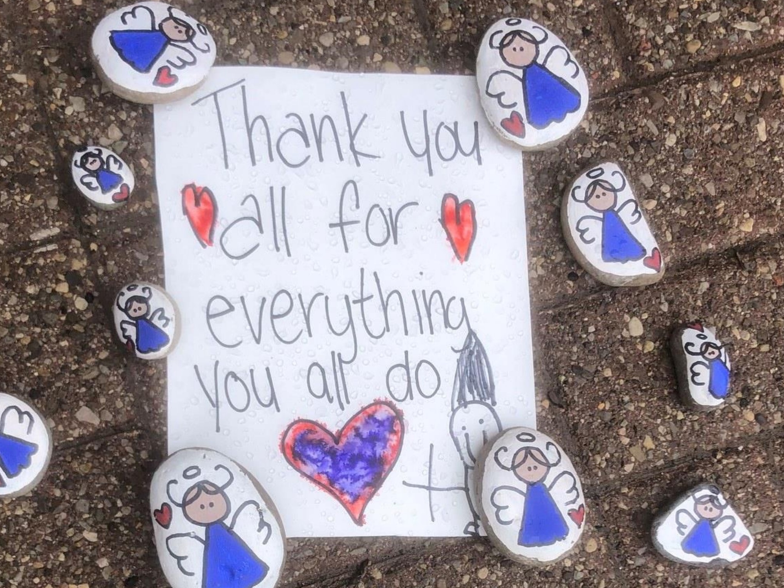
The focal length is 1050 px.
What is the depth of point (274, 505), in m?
0.615
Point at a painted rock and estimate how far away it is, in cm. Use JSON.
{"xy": [215, 531], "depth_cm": 59.5}
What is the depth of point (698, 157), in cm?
64.8
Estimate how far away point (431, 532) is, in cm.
63.7
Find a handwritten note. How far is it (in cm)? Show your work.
Location: (346, 291)
Edge pixels: (296, 71), (396, 533)
Span in pixels = √((396 − 296)² + (533 − 71)²) = 473 px
Real span ≈ 28.4 cm
Depth = focal length × real span ÷ span in pixels = 1050 × 28.4 ÷ 473 = 63.0 cm
